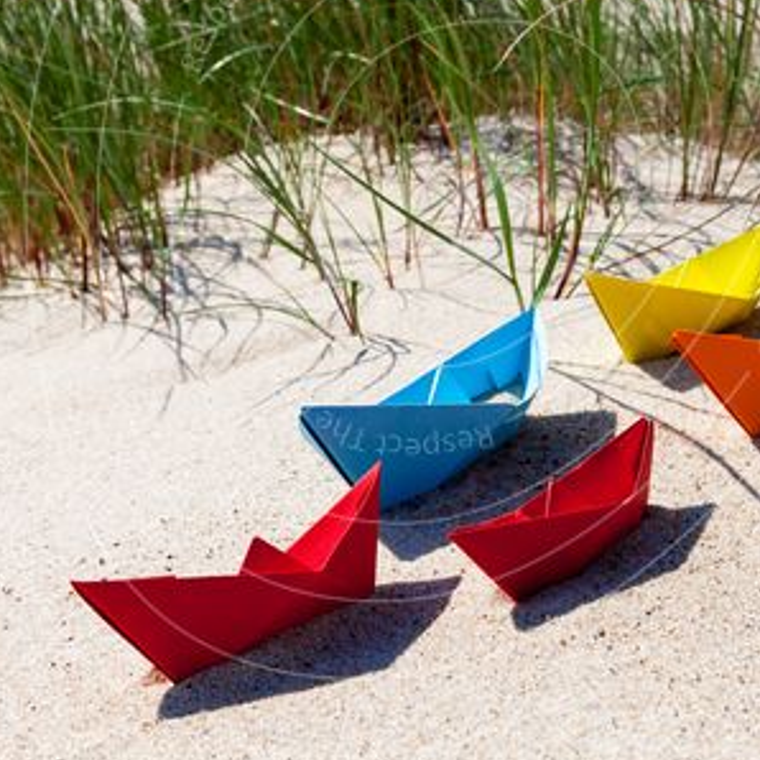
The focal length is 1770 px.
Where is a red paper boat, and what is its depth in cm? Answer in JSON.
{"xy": [246, 592], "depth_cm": 82.6}
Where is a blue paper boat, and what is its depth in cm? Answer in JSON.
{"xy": [439, 414], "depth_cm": 94.3}
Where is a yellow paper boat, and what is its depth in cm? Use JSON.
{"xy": [689, 294], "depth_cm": 104.2}
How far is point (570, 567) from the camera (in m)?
0.867
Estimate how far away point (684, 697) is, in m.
0.785
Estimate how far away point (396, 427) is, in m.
0.930
